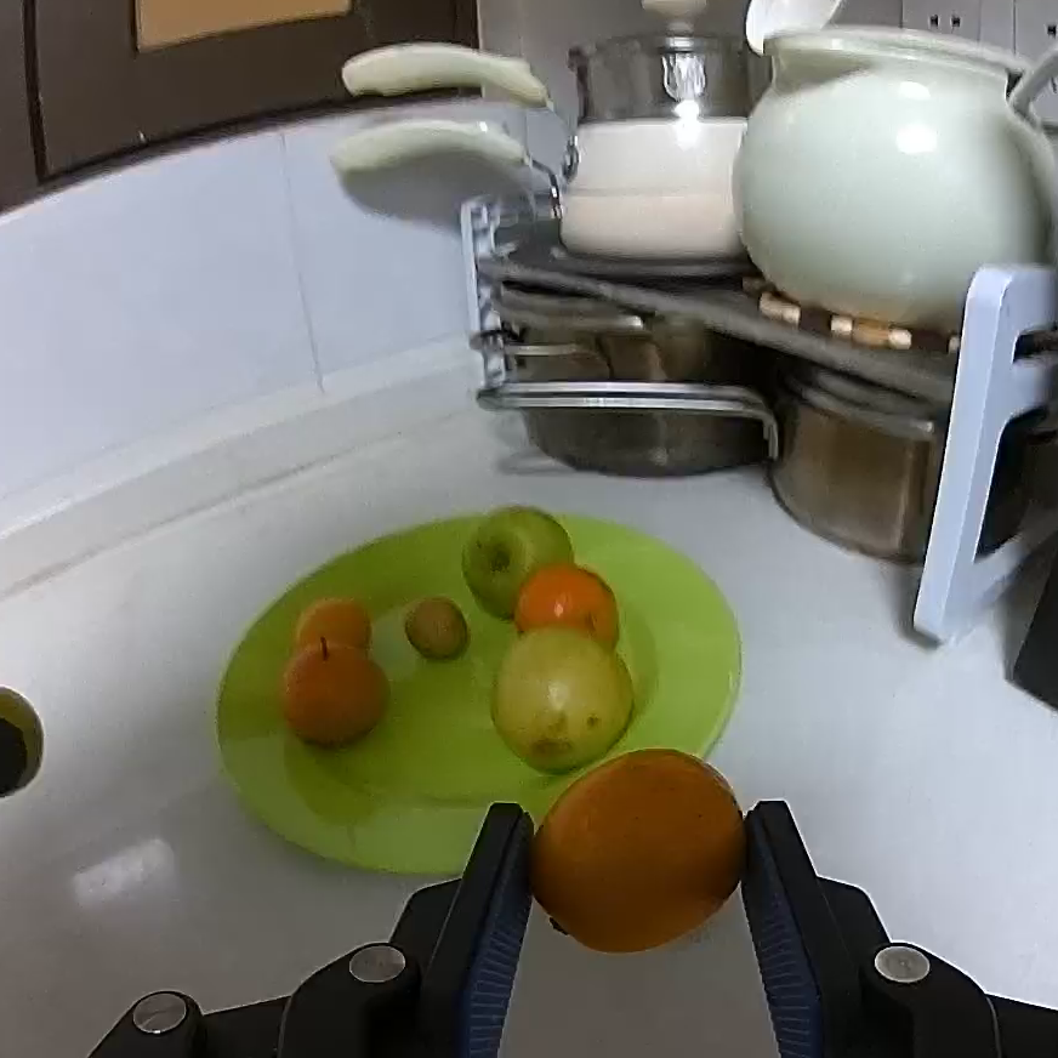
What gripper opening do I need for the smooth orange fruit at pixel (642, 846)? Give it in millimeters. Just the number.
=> 33
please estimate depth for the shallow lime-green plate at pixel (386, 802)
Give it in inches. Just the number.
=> 9.7
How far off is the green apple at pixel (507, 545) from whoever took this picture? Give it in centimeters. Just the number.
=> 31.5
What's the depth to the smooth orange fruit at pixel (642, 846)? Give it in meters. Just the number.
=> 0.103
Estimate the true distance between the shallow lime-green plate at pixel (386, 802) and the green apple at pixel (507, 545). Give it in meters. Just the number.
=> 0.122
